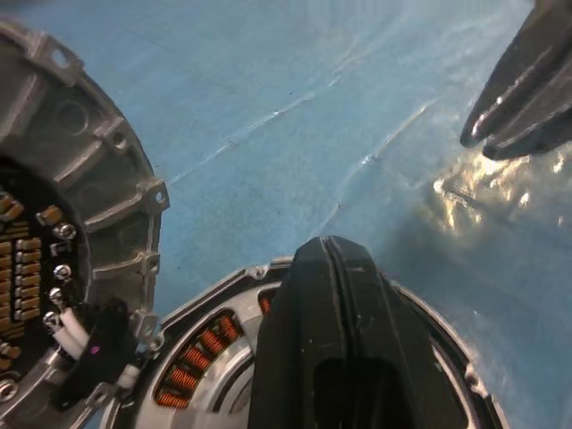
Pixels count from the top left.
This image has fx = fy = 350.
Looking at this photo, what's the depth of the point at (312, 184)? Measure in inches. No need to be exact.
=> The point at (312, 184) sits about 7 in away.
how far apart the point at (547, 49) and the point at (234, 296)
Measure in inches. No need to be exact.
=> About 4 in, straight-line.
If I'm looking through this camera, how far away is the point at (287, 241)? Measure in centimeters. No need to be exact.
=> 16 cm.
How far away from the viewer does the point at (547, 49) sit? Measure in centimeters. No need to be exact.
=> 9 cm from the camera.
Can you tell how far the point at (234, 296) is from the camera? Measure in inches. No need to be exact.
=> Roughly 4 in from the viewpoint.
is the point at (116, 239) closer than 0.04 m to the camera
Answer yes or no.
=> no
